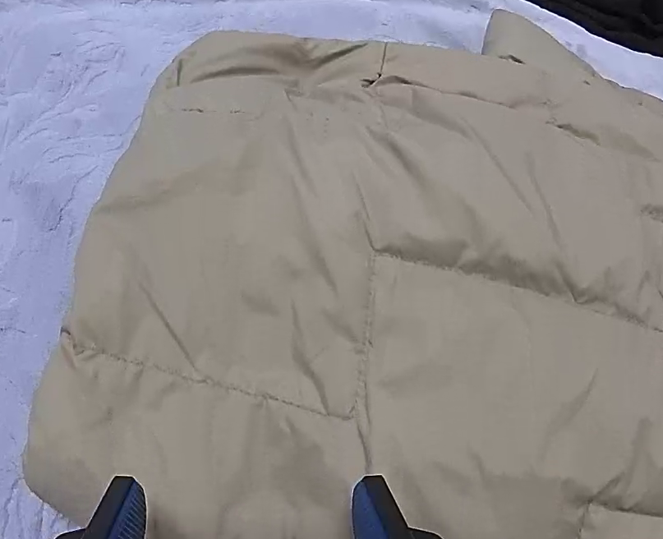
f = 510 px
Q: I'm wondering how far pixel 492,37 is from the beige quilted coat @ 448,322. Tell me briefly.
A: Around 22 centimeters.
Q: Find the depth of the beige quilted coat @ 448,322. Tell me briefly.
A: Depth: 16 centimeters.
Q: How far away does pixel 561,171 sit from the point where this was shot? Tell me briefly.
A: Around 19 centimeters.
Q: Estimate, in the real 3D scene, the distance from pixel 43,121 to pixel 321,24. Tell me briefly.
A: Straight line: 20 centimeters.
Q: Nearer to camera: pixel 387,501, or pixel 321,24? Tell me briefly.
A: That would be pixel 387,501.
